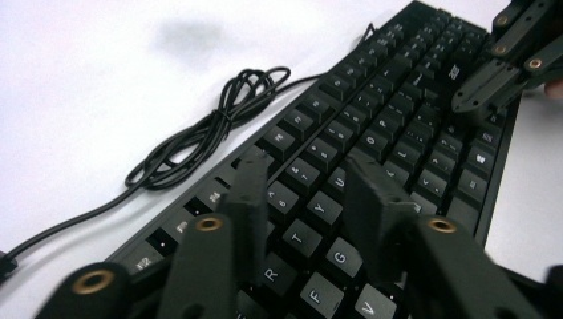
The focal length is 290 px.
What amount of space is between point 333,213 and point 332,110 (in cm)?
7.4

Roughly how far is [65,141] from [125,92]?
5.0 cm

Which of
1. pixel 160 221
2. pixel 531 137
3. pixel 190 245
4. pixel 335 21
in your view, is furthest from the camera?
pixel 335 21

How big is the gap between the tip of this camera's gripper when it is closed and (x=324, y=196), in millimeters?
30

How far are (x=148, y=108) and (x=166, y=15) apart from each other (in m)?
0.13

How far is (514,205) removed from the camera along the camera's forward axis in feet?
0.58

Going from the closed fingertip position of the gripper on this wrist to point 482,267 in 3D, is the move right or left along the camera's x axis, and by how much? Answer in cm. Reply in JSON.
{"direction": "right", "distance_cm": 2.9}

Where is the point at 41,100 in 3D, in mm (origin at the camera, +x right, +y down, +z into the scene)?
(-151, -37, 180)

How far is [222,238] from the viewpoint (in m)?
0.07

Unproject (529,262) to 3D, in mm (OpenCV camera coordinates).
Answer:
(133, 55, 154)

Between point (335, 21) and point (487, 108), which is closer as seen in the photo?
point (487, 108)

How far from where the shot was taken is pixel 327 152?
0.16 metres

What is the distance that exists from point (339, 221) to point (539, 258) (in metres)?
0.12

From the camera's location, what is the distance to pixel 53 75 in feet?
0.64

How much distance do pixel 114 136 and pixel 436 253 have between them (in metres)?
0.17

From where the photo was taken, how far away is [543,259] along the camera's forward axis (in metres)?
0.16

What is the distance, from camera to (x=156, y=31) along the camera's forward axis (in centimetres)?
24.6

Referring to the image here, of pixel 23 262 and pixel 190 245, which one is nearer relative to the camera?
pixel 190 245

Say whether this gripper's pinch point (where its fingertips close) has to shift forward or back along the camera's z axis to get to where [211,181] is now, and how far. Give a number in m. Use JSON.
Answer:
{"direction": "forward", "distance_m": 0.021}

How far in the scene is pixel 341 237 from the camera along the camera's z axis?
12.8 centimetres

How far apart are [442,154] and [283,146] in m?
0.10

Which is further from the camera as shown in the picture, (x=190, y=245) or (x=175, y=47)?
(x=175, y=47)

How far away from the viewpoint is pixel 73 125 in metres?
0.17

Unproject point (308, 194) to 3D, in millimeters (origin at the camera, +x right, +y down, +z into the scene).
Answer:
(13, 17, 141)

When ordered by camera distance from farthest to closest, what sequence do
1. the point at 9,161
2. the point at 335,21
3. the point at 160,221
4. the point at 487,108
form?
1. the point at 335,21
2. the point at 487,108
3. the point at 9,161
4. the point at 160,221

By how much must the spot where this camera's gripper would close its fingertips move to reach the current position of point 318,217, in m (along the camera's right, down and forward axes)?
(0.007, 0.019, 0.019)

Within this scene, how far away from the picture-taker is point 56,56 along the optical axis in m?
0.21
